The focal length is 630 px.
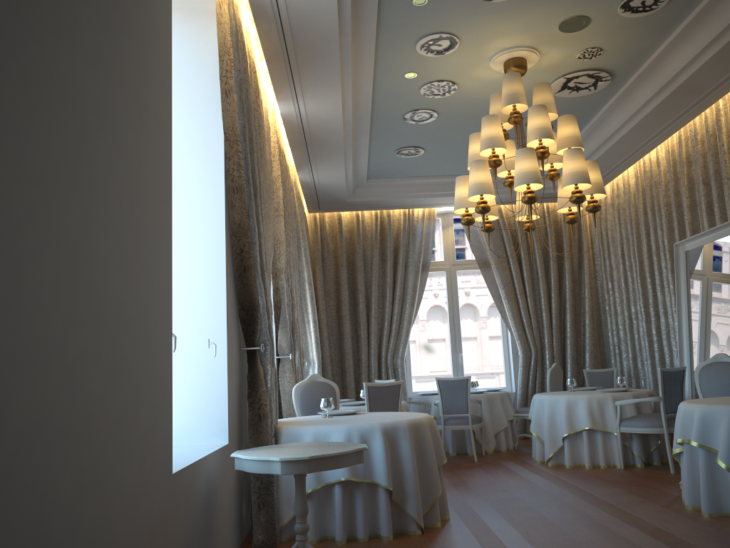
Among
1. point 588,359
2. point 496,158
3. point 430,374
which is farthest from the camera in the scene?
point 430,374

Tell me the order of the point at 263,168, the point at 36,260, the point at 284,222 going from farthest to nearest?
the point at 284,222 > the point at 263,168 > the point at 36,260

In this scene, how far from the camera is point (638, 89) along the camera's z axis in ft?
23.7

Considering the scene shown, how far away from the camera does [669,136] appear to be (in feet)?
27.1

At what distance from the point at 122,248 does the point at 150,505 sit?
1.10 m

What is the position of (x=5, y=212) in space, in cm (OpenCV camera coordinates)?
(-94, -16, 166)

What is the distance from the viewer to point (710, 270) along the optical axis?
7254 mm

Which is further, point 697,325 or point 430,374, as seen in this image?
point 430,374

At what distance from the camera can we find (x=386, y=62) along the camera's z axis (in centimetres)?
645

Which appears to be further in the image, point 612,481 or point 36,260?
point 612,481

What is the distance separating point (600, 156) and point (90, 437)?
8309mm

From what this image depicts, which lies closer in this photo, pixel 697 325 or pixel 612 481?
pixel 612 481

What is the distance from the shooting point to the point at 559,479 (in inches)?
264

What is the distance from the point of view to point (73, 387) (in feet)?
6.58

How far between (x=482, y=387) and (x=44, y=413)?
16.5 metres

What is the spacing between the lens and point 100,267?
7.44ft

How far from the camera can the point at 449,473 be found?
7421 mm

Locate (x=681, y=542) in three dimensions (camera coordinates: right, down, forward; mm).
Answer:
(2080, 1765, 4158)

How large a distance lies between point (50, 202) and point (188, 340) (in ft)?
8.81

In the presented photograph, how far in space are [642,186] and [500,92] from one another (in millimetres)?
3949

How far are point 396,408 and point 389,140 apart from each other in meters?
3.73

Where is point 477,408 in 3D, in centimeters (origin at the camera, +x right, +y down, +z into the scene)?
(163, 194, 913)

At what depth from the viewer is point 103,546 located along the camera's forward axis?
2181mm
